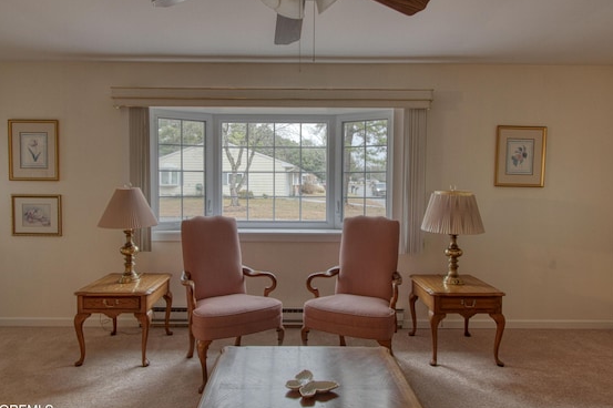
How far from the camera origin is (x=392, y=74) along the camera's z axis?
3.42 meters

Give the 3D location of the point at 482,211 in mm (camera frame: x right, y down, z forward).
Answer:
(1648, 65, 3501)

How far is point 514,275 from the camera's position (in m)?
3.54

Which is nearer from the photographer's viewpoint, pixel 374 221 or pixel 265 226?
pixel 374 221

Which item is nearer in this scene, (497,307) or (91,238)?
(497,307)

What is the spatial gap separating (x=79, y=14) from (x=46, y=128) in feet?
4.54

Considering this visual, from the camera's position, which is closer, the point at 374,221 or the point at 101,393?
the point at 101,393

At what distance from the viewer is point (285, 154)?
3.95 m

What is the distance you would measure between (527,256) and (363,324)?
6.37ft

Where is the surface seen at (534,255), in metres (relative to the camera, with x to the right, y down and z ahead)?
(2.14, 0.48, 3.53)

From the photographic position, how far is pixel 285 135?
394 cm

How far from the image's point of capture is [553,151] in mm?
3465

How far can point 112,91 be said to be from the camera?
3243 millimetres

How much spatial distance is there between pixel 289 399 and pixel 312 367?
0.99 ft

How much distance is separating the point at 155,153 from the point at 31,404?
217cm

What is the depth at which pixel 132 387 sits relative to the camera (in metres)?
2.46

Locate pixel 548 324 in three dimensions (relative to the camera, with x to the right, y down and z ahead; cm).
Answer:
(227, 113, 355)

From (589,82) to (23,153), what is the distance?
523 centimetres

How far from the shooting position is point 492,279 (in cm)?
354

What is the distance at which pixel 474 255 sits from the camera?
3520mm

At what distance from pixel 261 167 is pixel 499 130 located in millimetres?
2338
